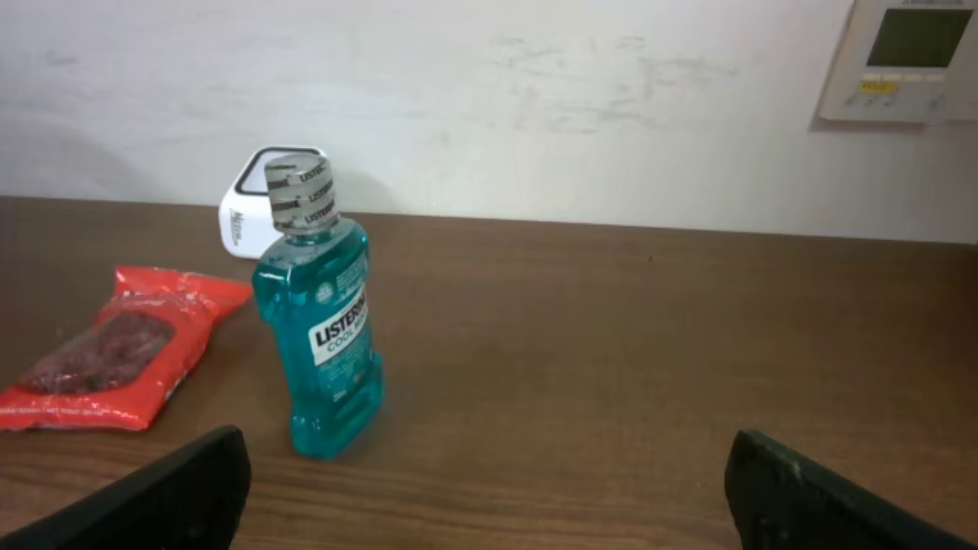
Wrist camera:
[request] I'm aiming for the packet: left or right from here?
[reply] left
[request] If the hand keeps moving straight where it points, how far until the fingertips are level with the packet? Round it.
[reply] 0.18m
